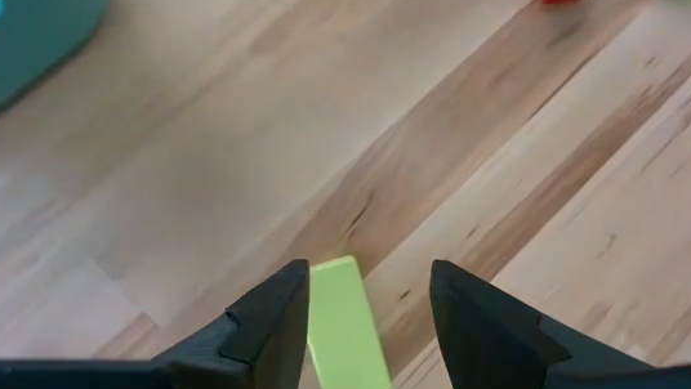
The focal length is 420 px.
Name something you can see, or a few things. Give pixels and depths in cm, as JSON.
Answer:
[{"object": "yellow-green bar", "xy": [344, 334], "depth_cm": 18.0}]

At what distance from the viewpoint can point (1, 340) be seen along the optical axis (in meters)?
0.16

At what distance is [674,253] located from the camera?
217mm

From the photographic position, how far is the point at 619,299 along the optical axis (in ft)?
0.69

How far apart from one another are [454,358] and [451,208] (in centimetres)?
11.4

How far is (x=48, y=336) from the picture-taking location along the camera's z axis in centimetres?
16.2

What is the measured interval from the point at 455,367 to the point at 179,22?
17.3 cm

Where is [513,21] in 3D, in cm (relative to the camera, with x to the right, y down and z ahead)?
(8.2, -8.5, 20.8)

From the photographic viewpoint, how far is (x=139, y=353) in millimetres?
167

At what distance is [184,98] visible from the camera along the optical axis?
0.18 meters

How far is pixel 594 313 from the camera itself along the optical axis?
20.6 cm

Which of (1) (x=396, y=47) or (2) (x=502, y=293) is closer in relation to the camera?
(2) (x=502, y=293)

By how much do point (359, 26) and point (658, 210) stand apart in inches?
7.05

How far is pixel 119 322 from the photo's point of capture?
16.7 centimetres

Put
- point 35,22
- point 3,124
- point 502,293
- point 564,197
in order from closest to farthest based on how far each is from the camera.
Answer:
1. point 502,293
2. point 35,22
3. point 3,124
4. point 564,197

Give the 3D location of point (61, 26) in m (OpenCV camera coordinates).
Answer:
(-0.102, -0.061, 0.150)

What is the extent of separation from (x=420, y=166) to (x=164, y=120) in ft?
0.37

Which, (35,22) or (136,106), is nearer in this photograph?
(35,22)
